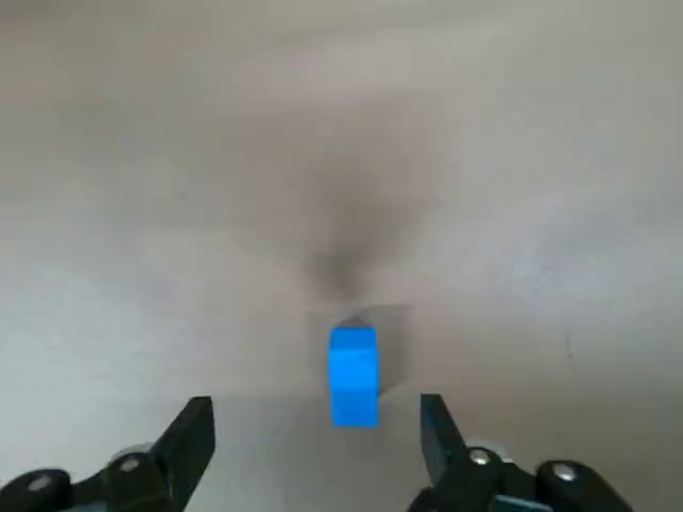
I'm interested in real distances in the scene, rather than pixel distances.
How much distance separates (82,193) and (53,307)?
0.06 metres

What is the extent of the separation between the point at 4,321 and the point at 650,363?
30.3 centimetres

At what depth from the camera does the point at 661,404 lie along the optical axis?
7.74 inches

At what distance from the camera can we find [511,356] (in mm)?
191

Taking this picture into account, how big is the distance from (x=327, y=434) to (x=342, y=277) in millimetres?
85

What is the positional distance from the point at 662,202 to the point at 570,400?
0.10 metres

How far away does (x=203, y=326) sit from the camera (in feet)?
0.63

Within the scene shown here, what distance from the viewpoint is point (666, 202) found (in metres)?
0.17

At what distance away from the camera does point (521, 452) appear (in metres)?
0.21

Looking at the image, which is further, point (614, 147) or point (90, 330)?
point (90, 330)

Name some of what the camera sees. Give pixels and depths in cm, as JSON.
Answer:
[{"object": "blue cube", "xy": [352, 377], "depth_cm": 16.4}]

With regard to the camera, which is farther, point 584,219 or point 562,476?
point 584,219

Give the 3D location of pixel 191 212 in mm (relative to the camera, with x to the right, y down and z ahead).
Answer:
(-64, -19, 175)

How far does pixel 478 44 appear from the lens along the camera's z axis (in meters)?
0.15

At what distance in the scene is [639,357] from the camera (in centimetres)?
18.9

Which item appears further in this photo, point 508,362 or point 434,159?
point 508,362

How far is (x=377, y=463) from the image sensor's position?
8.35 inches

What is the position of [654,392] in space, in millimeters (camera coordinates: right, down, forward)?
(148, 64, 195)
